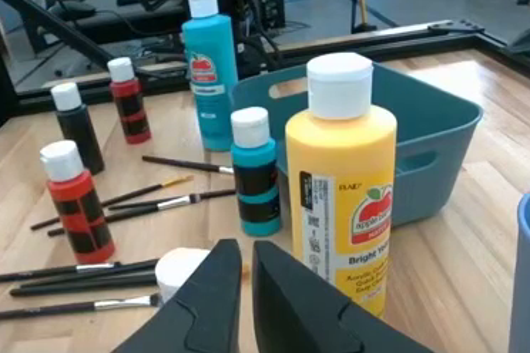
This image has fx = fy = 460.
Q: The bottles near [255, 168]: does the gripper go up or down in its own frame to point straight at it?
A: Down.
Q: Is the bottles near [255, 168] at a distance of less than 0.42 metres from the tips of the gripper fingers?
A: Yes.
